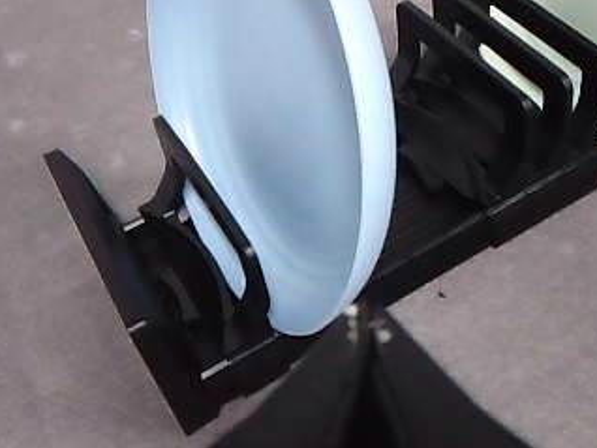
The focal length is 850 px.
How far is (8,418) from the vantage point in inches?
16.01

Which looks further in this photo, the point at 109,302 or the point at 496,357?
the point at 109,302

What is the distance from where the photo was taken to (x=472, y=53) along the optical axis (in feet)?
1.310

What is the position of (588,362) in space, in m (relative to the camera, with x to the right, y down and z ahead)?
(0.126, 0.060, 0.367)

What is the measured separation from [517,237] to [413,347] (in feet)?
1.041

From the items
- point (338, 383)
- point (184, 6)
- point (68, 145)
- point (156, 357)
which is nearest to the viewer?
point (338, 383)

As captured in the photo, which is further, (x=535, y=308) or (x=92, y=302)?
(x=92, y=302)

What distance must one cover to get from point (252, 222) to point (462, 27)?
0.147 metres

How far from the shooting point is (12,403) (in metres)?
0.412

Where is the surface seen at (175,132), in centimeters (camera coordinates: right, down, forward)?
(-6.1, -4.6, 43.0)

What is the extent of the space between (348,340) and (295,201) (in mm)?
268

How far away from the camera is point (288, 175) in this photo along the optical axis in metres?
0.388

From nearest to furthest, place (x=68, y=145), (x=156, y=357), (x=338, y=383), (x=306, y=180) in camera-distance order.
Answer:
1. (x=338, y=383)
2. (x=156, y=357)
3. (x=306, y=180)
4. (x=68, y=145)

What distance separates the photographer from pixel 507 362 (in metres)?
0.375

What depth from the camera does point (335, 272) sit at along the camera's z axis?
34.9 cm

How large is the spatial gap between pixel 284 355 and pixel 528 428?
0.110m

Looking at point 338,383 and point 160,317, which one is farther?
point 160,317

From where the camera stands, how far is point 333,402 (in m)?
0.100

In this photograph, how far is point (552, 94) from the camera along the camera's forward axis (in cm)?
38.3

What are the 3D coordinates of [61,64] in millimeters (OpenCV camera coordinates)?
(-158, -107, 581)

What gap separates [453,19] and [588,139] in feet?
0.304

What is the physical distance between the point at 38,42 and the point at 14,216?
0.165 metres

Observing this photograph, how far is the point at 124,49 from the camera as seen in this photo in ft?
1.904
